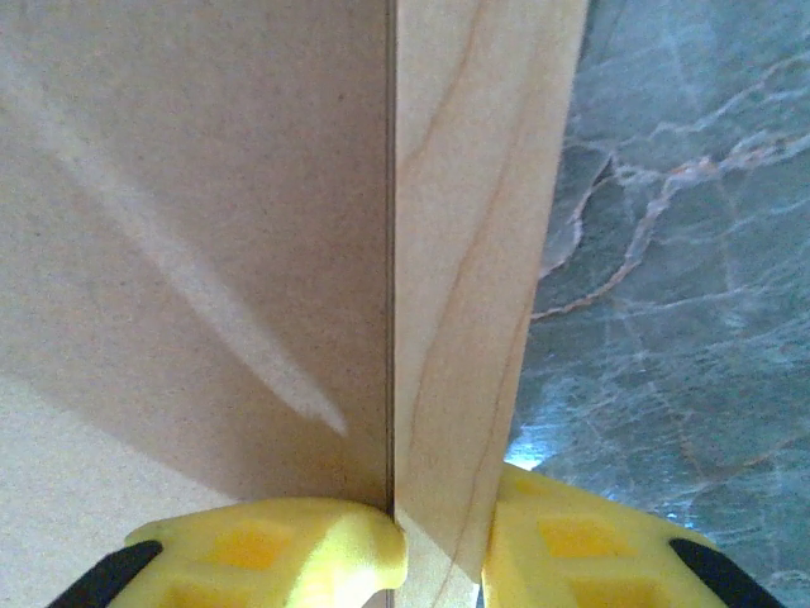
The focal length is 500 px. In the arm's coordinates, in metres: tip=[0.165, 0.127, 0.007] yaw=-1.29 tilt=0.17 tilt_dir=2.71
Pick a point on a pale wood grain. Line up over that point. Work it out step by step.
Pale wood grain: pixel (485, 69)
Going straight down, the gripper lands at: (412, 486)
Gap right in the image ≈ 0.008 m
Gap up in the image ≈ 0.074 m
Image right, in the arm's axes = (cos(yaw), sin(yaw)) = (cos(-1.29), sin(-1.29)) = (0.277, -0.961)
Image up, in the arm's axes = (-sin(yaw), cos(yaw)) = (0.961, 0.277)
Move = gap right × image right + gap up × image up = 0.008 × (0.277, -0.961) + 0.074 × (0.961, 0.277) = (0.073, 0.013) m
Target = tip + move = (0.165, 0.127) + (0.073, 0.013) = (0.238, 0.140) m
Length of the move = √(0.073² + 0.013²) = 0.074 m
Lined up to begin with (within 0.02 m)? 0.074 ≥ 0.02, so no
